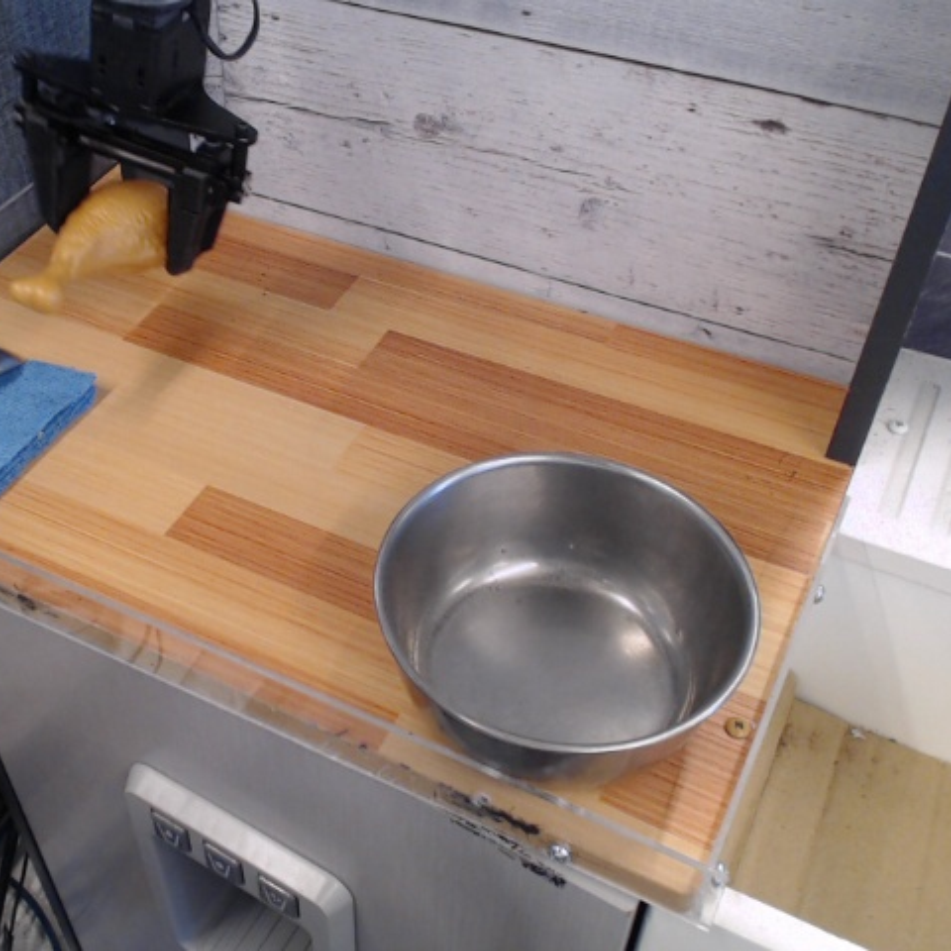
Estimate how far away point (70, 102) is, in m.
0.484
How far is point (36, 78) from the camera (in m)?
0.469
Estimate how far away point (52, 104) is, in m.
0.475
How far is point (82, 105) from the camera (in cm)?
48.9
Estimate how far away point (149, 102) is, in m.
0.452
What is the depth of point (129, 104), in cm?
45.5
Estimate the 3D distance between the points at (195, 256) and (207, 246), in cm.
2.1
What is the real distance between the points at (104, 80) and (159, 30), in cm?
3.3
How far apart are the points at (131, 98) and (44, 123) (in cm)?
4.2
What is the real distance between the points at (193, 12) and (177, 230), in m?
0.082
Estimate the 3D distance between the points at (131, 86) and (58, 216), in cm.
7.6
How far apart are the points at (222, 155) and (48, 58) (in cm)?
8.2
